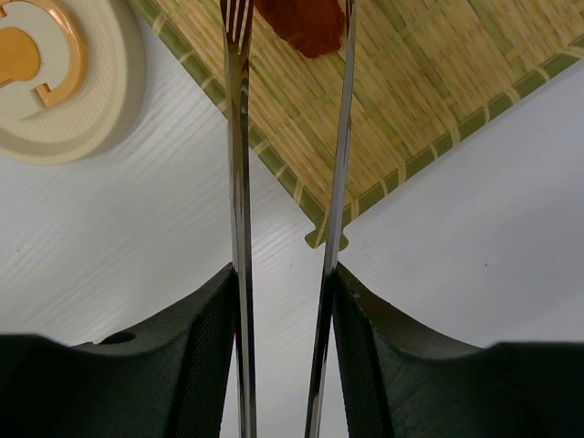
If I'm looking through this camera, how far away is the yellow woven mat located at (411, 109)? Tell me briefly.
19.0 cm, roughly.
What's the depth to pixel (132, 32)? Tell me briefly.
Maybe 18.3 cm.
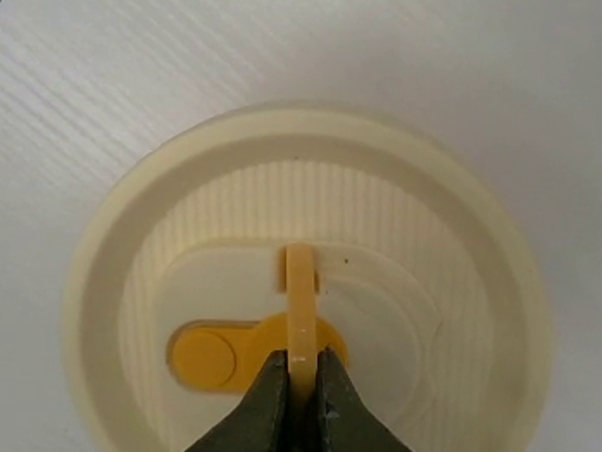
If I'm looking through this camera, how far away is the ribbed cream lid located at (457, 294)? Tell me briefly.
15.2 cm, roughly.
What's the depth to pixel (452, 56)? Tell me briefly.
Maybe 21.4 cm.
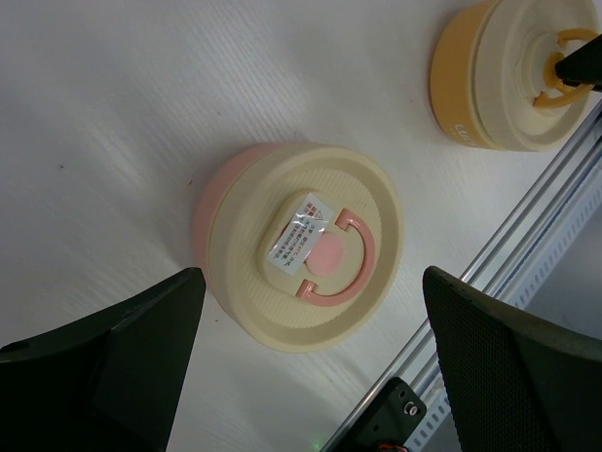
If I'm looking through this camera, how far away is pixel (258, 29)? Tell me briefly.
22.4 cm, roughly.
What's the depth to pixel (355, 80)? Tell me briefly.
Maybe 26.6 cm.
